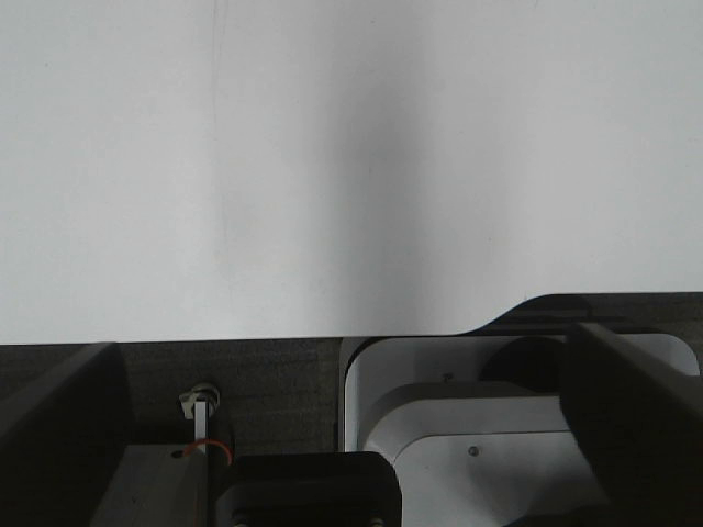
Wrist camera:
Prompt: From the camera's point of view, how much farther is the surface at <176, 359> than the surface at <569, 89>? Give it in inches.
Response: Just about 40.4in.

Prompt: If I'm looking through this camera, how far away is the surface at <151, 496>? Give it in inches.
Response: Maybe 44.8in.

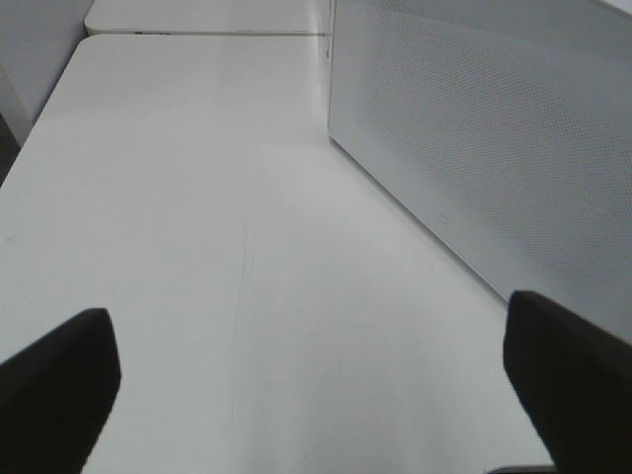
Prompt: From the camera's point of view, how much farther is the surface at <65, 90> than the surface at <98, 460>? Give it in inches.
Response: Just about 10.6in.

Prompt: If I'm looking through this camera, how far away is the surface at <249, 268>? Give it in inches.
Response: Maybe 17.2in.

